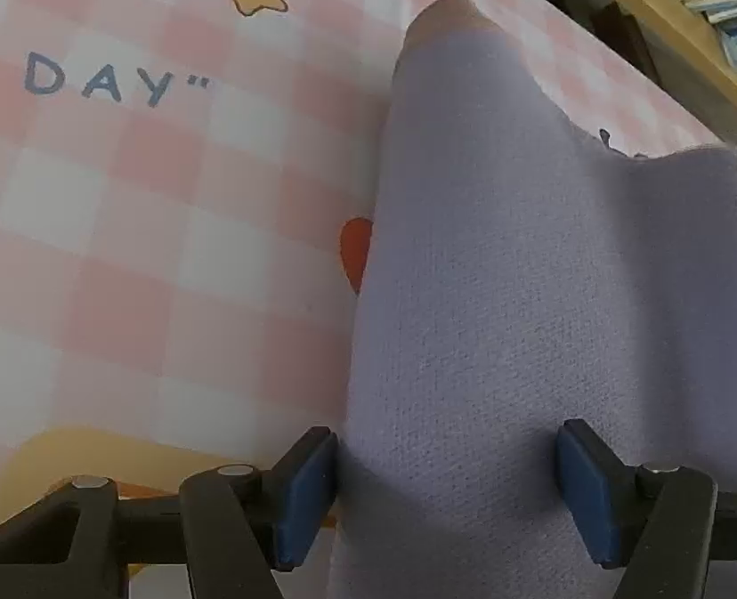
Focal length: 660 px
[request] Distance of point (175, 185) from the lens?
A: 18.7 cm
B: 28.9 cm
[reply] A
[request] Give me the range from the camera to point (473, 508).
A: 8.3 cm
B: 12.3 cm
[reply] B
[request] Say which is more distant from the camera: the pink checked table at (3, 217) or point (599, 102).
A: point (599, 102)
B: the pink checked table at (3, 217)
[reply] A
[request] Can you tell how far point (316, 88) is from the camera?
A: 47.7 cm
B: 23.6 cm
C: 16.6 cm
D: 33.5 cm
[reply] B
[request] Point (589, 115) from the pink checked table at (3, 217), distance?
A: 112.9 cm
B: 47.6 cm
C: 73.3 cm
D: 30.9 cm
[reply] D
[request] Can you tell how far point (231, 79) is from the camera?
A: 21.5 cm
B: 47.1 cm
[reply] A
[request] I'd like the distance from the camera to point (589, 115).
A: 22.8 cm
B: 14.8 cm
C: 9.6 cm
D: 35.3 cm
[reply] D
